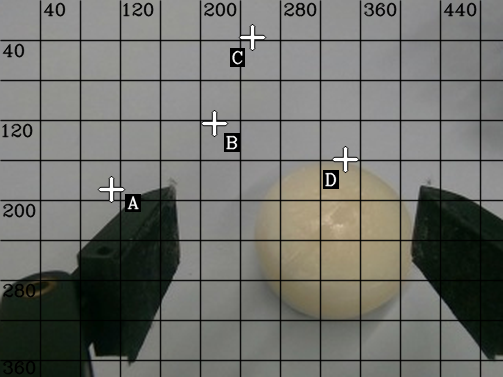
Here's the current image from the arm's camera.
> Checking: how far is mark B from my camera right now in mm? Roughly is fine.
About 214 mm.
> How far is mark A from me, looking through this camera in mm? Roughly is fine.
About 191 mm.
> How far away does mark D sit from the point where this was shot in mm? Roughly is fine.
About 197 mm.
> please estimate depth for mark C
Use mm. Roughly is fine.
About 259 mm.
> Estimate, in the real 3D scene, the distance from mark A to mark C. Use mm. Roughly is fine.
About 155 mm.
